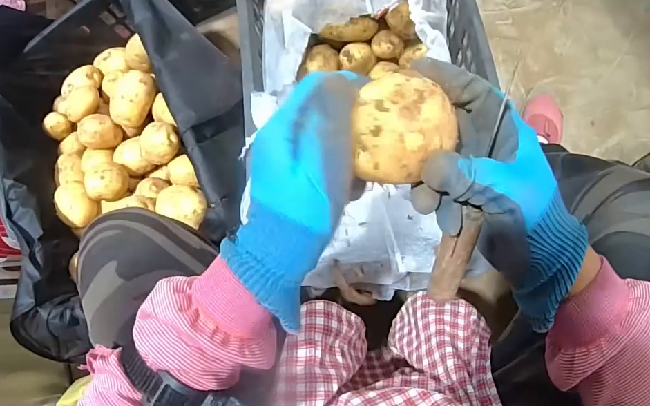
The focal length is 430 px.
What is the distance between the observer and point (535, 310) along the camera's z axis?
0.26 m

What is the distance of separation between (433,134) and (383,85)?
39 mm

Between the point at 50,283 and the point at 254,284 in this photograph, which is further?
the point at 50,283

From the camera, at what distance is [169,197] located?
60.7 cm

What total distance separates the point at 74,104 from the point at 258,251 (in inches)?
23.14

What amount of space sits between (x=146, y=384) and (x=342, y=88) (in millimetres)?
237

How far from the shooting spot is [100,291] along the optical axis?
322 millimetres

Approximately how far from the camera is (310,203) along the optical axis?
0.24 meters

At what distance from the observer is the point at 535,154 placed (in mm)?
254

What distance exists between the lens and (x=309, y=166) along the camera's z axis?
0.24m

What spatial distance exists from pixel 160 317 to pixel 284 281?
0.09 meters

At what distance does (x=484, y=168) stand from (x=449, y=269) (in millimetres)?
99

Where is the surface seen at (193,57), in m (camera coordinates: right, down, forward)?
(-0.187, -0.214, 0.572)

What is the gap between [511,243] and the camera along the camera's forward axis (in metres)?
0.25

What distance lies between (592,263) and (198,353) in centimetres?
27.2

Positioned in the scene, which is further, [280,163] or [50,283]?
[50,283]

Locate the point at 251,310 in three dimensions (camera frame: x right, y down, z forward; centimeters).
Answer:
(-4.8, 7.2, 27.5)

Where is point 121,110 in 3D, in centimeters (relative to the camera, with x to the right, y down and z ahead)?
(-32.5, -15.3, 61.9)

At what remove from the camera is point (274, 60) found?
0.58 metres

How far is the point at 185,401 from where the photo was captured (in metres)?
0.26
